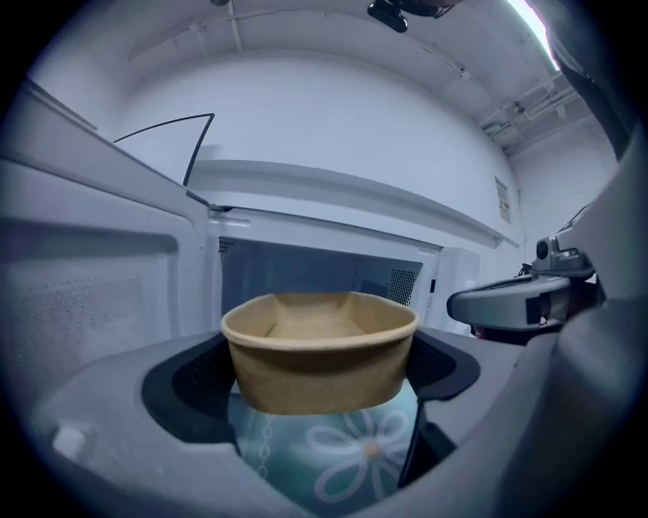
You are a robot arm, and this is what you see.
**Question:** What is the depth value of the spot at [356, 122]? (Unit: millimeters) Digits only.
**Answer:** 867

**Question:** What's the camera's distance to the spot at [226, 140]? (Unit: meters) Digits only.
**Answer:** 0.742

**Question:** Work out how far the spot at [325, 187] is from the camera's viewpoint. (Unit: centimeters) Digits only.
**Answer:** 97.8

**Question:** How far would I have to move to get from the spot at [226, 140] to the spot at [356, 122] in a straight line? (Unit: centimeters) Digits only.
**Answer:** 89.6

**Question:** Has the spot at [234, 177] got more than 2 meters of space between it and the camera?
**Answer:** No.

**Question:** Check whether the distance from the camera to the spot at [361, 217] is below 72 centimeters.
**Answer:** No.

